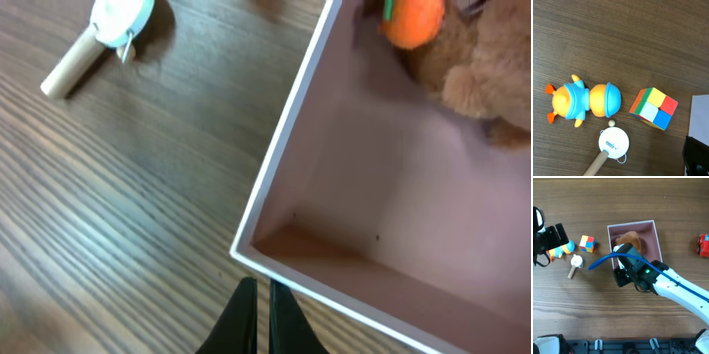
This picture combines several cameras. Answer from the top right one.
- i need the depth for the colour cube seen at (x=653, y=108)
I need it in cm. Leave out the unit.
= 24.2
- How far away along the pointing direction is the blue-and-orange toy seen at (x=583, y=99) from the gripper fingertips? I need it in cm. Leave out the unit.
= 13.3
- How far do I need to slide sideways to line up with the blue-and-orange toy seen at (x=583, y=99)? I need it in cm. Leave out the unit. Use signs: + is left.
= 3.5
- Where's the colour cube seen at (x=653, y=108) relative to the claw, left or right?
= right
